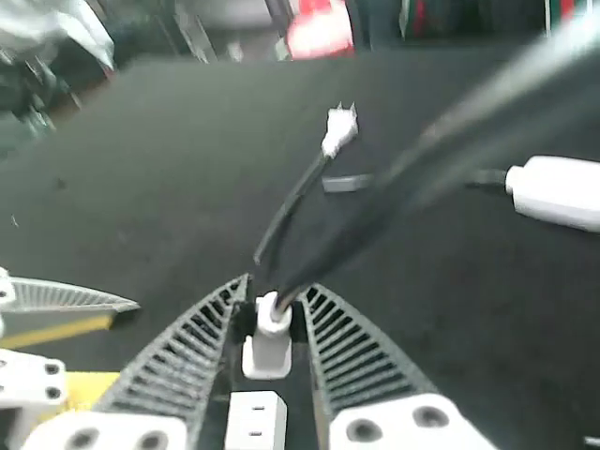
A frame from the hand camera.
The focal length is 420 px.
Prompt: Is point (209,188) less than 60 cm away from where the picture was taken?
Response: Yes.

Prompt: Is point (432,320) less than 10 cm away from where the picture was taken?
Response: No.

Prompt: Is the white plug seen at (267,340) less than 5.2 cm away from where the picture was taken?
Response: No.

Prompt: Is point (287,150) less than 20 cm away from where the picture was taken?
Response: No.

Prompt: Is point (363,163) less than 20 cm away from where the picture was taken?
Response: No.

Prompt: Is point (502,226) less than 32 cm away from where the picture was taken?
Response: Yes.

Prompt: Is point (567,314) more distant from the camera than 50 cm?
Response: No.

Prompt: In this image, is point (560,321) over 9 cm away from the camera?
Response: Yes.

